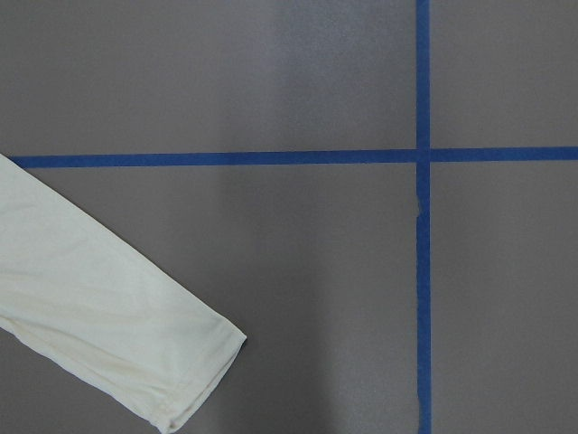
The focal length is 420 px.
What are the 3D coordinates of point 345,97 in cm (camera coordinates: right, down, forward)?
(4.4, -9.3, 32.9)

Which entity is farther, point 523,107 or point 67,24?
point 67,24

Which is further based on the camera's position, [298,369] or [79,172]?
[79,172]

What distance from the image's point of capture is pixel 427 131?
0.321 metres

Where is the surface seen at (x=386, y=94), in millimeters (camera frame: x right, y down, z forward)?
(75, -94, 326)

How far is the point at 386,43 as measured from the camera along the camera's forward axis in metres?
0.327

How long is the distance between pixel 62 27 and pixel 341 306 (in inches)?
13.05

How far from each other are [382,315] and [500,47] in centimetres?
22.3

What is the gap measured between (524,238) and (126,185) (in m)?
0.315

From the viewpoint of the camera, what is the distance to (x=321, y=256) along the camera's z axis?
0.327m

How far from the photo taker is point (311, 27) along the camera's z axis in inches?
13.14

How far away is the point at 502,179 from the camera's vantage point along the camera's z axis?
315mm

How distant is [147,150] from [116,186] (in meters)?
0.040

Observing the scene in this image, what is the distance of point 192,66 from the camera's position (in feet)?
1.125

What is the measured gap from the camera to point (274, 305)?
0.330m

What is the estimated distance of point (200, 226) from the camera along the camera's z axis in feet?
1.109

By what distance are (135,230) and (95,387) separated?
135 millimetres

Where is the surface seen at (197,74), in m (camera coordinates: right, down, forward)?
(-0.076, -0.116, 0.342)

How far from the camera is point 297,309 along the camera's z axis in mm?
328

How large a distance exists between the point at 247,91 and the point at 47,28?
0.186 meters
